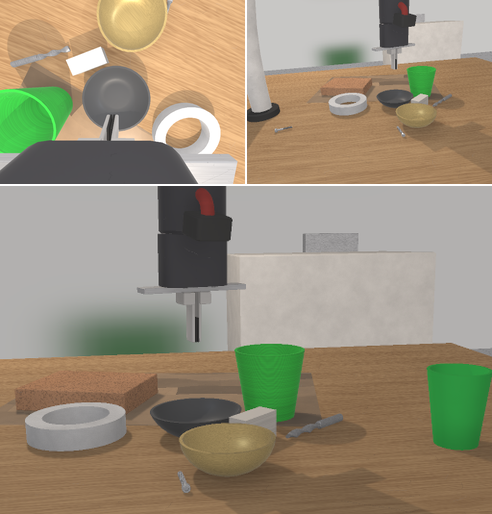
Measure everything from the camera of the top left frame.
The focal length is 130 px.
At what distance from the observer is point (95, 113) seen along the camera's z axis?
217 mm

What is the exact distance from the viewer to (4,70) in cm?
22.0

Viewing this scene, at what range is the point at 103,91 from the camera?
223mm

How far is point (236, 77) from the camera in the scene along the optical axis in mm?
221

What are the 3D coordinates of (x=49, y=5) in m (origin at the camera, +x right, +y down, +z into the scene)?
(-0.112, -0.132, 0.197)

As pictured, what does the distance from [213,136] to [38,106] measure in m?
0.310

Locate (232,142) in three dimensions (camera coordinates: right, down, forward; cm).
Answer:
(21.4, 9.9, 25.0)

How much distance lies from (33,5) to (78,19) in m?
0.071

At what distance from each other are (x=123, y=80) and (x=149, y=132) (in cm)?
11.3

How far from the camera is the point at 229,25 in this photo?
20.3 centimetres

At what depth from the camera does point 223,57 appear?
213mm

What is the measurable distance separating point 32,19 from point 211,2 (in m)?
0.278

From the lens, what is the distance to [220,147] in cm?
25.2

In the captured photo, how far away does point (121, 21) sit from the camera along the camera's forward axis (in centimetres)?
19.8

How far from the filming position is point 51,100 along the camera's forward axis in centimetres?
16.1

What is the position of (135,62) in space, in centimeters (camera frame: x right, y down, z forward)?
(2.2, -4.8, 21.6)

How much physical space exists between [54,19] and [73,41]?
43 mm
